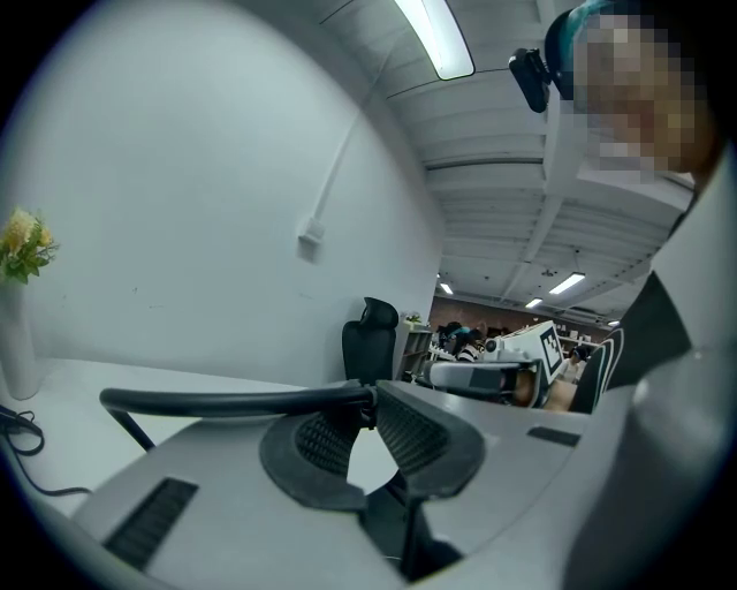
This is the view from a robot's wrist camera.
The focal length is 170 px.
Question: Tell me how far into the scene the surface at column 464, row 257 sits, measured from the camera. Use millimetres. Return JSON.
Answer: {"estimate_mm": 3119}

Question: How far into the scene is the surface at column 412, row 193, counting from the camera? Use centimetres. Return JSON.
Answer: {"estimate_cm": 138.1}

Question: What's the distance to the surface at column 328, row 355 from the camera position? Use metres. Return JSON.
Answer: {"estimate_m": 0.910}

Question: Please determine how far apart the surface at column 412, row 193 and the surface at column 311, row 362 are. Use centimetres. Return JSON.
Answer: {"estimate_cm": 152.3}

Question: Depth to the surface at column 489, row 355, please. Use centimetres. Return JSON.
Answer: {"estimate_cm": 20.4}

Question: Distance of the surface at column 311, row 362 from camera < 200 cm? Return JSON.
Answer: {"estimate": true}

